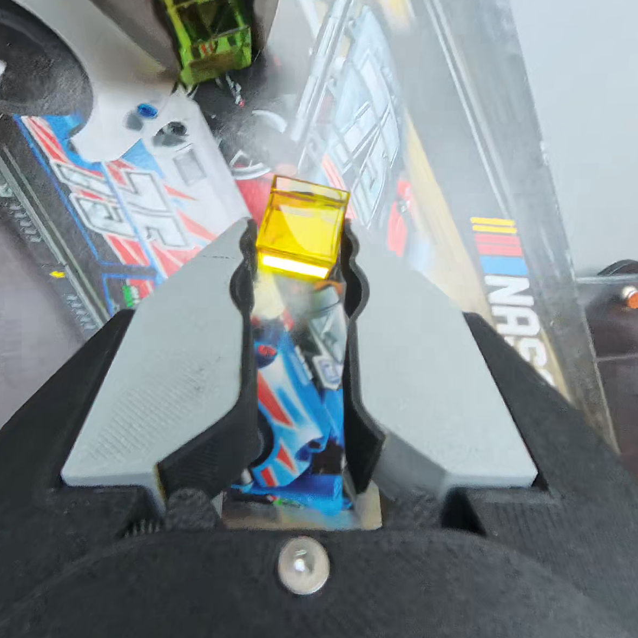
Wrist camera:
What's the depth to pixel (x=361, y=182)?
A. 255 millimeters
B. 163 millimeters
B
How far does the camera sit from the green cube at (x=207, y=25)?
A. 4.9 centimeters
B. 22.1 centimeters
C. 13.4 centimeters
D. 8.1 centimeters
C
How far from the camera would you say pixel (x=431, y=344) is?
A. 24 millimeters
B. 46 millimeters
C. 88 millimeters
C
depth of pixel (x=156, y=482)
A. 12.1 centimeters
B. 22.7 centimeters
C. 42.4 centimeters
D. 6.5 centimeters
D
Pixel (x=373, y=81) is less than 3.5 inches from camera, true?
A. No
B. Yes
A
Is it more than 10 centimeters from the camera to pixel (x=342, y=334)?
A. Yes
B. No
A
